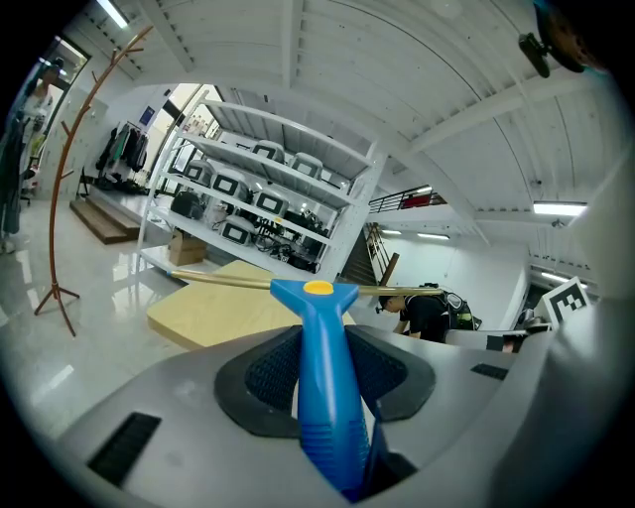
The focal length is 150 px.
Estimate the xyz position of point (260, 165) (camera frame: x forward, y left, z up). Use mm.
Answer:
(1296, 603, 892)

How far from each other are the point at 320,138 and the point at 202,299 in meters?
1.44

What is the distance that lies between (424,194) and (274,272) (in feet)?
18.09

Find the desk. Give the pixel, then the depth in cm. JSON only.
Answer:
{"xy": [214, 304], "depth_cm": 35.1}

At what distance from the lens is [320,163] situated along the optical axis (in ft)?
4.22

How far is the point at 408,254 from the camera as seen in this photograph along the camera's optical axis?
5.28 meters

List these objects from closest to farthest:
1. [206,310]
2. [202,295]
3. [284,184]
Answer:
[206,310]
[202,295]
[284,184]

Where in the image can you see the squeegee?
[319, 297]

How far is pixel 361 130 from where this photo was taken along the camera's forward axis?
1.70 metres

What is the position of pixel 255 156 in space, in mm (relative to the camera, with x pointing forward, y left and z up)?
(1069, 554, 833)

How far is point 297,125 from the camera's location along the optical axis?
107.8 centimetres

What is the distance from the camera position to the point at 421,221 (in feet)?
13.36

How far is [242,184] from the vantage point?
1.22 metres

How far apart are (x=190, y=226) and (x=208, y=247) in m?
0.72

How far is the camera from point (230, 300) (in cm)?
40.6

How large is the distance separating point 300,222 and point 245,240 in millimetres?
574

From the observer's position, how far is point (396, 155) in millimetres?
1851

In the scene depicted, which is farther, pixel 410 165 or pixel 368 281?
pixel 368 281

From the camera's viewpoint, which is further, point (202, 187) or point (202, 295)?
point (202, 187)
